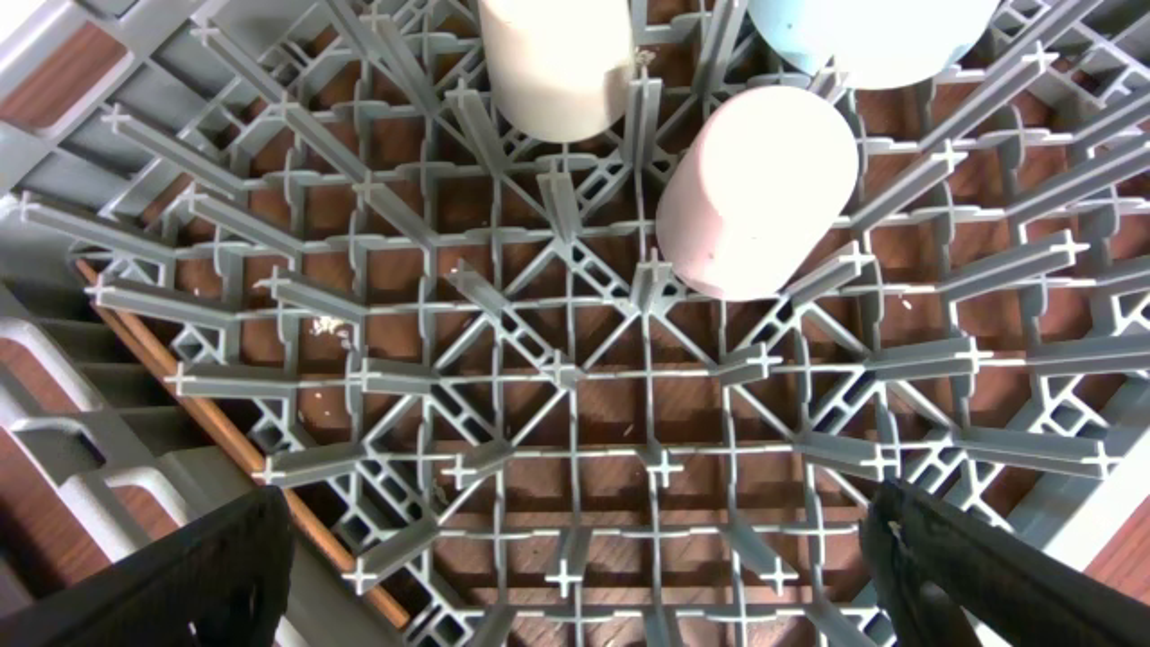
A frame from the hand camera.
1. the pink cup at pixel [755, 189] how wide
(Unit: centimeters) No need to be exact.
6 cm.
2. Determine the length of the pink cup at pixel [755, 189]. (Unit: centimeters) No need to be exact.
9 cm.
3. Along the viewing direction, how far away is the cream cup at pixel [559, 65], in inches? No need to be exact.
10 in.
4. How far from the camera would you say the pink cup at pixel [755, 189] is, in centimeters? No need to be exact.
20 cm.
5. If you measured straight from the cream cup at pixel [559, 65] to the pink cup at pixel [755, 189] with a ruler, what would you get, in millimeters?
101 mm.
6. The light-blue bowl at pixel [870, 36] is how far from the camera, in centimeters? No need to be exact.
25 cm.
